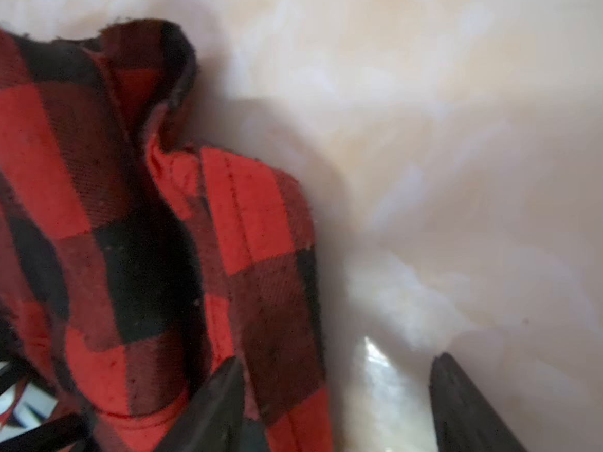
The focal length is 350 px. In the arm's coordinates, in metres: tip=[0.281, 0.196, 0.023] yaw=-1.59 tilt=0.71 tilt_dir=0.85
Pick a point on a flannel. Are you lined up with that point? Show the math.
Flannel: at (124, 288)
Where the gripper would land if lowered straight down: (361, 348)
Error right in the image ~ -0.067 m
Error up in the image ~ 0.016 m
Image right, in the arm's axes = (cos(yaw), sin(yaw)) = (cos(-1.59), sin(-1.59)) = (-0.019, -1.000)
Image up, in the arm's axes = (-sin(yaw), cos(yaw)) = (1.000, -0.019)
Move = error right * image right + error up * image up = -0.067 * (-0.019, -1.000) + 0.016 * (1.000, -0.019) = (0.017, 0.067) m
New position = tip + move = (0.281, 0.196) + (0.017, 0.067) = (0.298, 0.263) m
Distance to move = sqrt(0.017**2 + 0.067**2) = 0.069 m
Lined up (within 0.02 m)? 0.069 >= 0.02, so no
